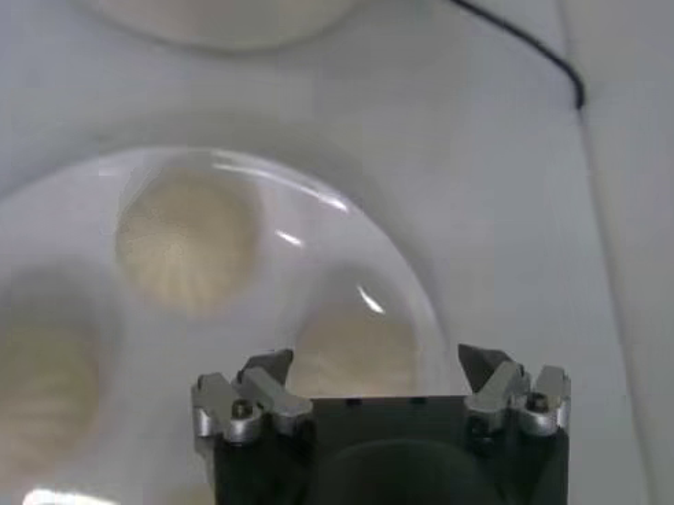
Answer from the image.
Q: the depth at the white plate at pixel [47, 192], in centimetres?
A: approx. 27.4 centimetres
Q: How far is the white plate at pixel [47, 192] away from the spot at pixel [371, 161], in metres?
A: approx. 0.214 metres
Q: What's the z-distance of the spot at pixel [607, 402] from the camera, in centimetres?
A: approx. 31.3 centimetres
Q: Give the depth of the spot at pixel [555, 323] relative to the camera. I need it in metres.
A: approx. 0.324 metres
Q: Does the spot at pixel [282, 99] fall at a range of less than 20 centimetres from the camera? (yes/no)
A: no
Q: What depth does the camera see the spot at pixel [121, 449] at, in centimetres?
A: approx. 26.6 centimetres
